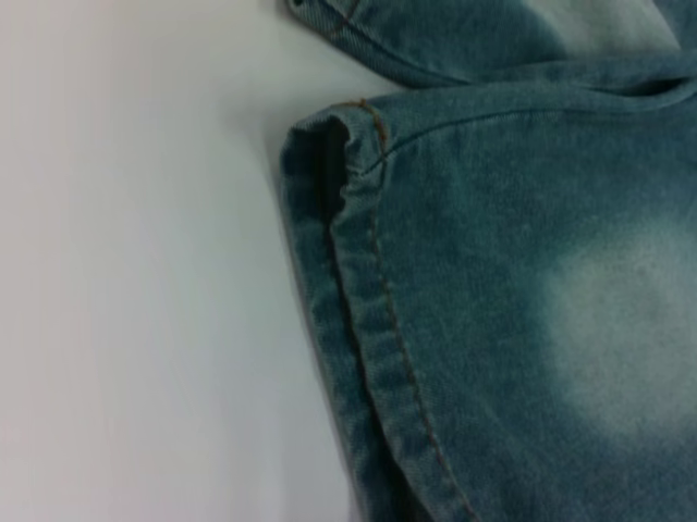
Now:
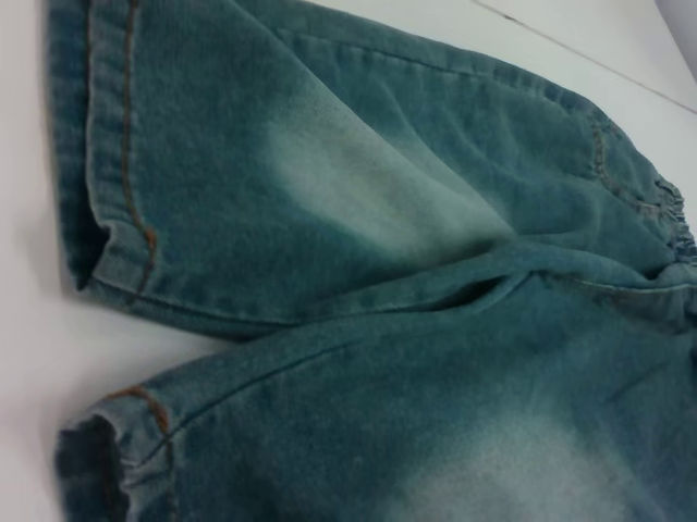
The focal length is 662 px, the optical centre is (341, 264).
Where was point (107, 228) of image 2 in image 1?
out of view
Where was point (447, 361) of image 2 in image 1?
[615, 156]
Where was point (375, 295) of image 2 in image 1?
[561, 69]
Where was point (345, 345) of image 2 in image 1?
[531, 112]
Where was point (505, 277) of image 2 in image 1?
[688, 79]
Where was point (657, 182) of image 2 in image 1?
out of view
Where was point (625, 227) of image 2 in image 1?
out of view
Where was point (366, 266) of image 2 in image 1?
[544, 49]
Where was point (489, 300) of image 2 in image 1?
[670, 97]
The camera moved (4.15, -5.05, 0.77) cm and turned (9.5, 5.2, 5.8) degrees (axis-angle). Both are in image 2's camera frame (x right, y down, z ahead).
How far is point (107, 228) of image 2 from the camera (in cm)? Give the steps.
In image 1: out of view, so can't triangulate
Depth ≈ 22.1 cm
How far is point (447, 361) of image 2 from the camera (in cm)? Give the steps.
In image 1: (615, 156)
Lens distortion: small
With the camera's turn undone = (615, 156) rotated by (-9.5, -5.2, -5.8) degrees = (537, 245)
Parallax in y = 245 - 361 = -116 px
Pixels from centre = 245 - 264 = -19 px
Depth = (focal length × move down - pixels from centre × move ahead) / parallax = (662 × (-5.05) - (-19) × 0.77) / (-116) = (-3343.1 - (-14.63)) / (-116) = -3328.47 / (-116) = 28.7 cm
